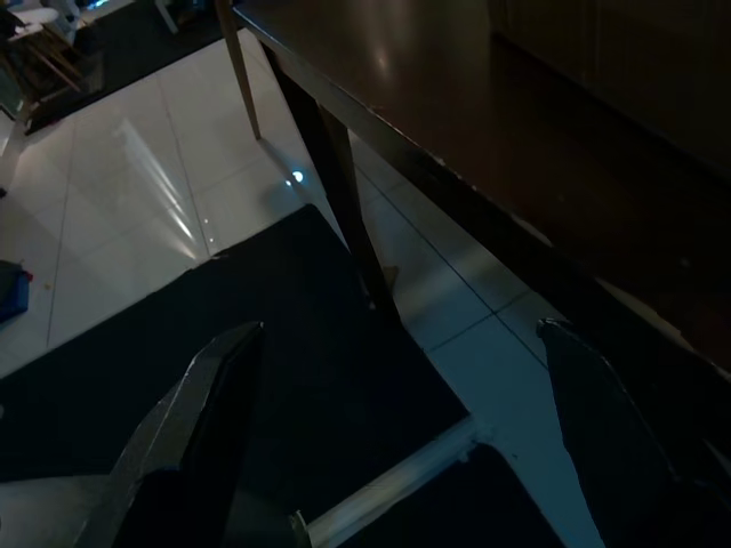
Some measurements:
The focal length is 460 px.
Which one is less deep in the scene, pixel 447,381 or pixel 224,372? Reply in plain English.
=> Pixel 224,372 is closer.
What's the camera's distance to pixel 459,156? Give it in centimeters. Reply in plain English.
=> That's 27.2 centimetres.
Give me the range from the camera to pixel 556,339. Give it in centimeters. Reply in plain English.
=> Roughly 10.4 centimetres.
